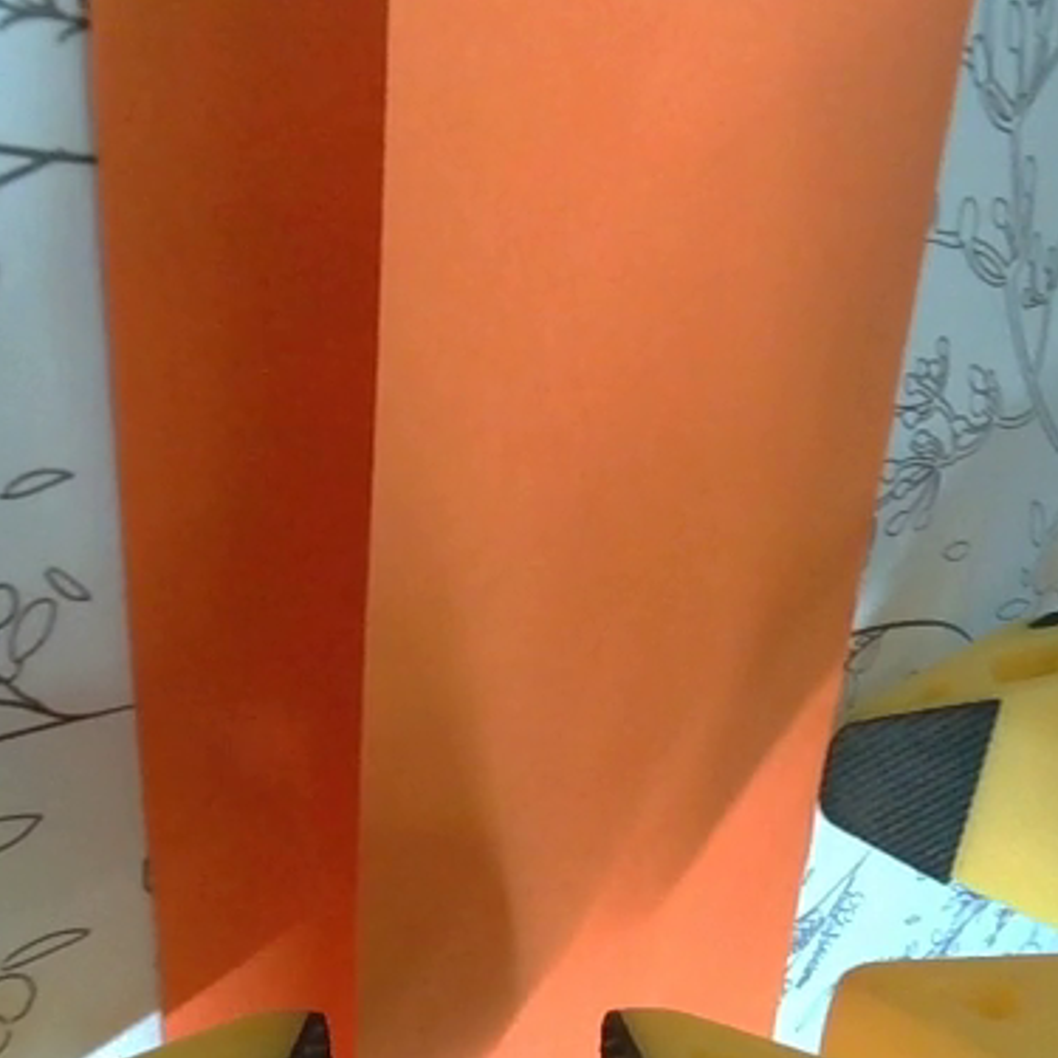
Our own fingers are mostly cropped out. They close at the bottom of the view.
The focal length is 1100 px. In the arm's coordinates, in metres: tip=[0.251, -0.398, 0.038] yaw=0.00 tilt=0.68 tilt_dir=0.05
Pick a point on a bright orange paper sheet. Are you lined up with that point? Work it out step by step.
Bright orange paper sheet: at (497, 565)
Where the gripper would land if lowered vertically: (396, 992)
Offset right in the picture: about 0.014 m
Offset up in the picture: about 0.039 m
Picture right, in the arm's axes = (cos(yaw), sin(yaw)) = (cos(0.00), sin(0.00)) = (1.000, 0.000)
Picture up, in the arm's axes = (-sin(yaw), cos(yaw)) = (0.000, 1.000)
Move = offset right * picture right + offset up * picture up = 0.014 * (1.000, 0.000) + 0.039 * (0.000, 1.000) = (0.014, 0.039) m
New position = tip + move = (0.251, -0.398) + (0.014, 0.039) = (0.265, -0.359) m
Distance to move = sqrt(0.014^2 + 0.039^2) = 0.041 m
Lined up (within 0.02 m)? 0.041 >= 0.02, so no
